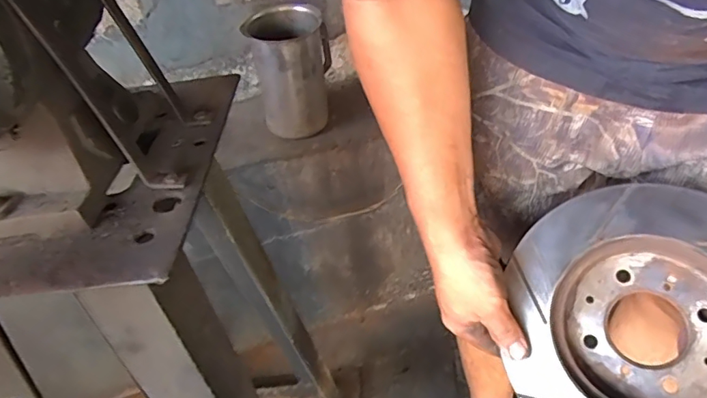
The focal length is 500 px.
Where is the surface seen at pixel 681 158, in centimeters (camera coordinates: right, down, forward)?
(31.3, -3.9, 47.2)

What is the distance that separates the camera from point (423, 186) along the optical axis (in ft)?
1.459

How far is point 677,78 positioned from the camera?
41.8 cm

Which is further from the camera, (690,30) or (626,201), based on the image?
(626,201)

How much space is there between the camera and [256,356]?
1.147 meters

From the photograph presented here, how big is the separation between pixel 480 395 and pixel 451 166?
1.859 ft

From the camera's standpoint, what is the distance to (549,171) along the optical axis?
533 millimetres

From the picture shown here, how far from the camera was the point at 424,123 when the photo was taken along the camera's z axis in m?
0.424

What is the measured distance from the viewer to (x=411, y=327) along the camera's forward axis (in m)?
1.167

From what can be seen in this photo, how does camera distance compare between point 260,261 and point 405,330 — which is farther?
point 405,330

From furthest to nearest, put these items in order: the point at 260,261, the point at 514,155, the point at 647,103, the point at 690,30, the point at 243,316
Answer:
the point at 243,316 > the point at 260,261 > the point at 514,155 > the point at 647,103 > the point at 690,30

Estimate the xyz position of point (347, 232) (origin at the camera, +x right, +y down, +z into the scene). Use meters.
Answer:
(-0.012, 0.067, 1.024)

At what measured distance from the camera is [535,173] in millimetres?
535

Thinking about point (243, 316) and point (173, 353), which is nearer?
point (173, 353)

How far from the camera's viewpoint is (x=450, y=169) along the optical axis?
0.448m

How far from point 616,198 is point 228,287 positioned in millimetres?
798

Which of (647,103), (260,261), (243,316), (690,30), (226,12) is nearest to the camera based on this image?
(690,30)

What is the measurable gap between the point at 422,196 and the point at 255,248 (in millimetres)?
314

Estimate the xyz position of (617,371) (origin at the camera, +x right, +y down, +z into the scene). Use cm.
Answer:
(24.6, 16.0, 47.6)

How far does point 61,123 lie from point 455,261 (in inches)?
13.69

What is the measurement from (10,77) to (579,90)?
18.25 inches

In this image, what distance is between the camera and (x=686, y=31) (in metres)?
0.287

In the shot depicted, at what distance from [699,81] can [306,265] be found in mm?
789
